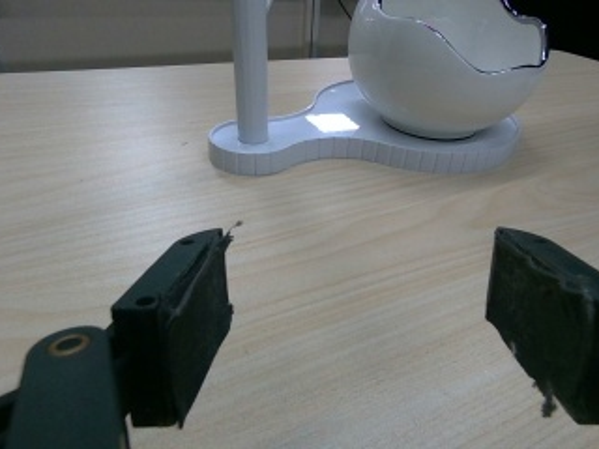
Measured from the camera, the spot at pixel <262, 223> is 22.1 cm away.
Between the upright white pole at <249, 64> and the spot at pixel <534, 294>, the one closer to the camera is the spot at pixel <534, 294>.
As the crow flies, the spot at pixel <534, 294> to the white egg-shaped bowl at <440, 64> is 19.0 cm.
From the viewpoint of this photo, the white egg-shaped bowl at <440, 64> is 22.8 cm away.
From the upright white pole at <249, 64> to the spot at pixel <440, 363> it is 18.9 cm.
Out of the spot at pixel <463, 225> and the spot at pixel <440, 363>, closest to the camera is the spot at pixel <440, 363>.
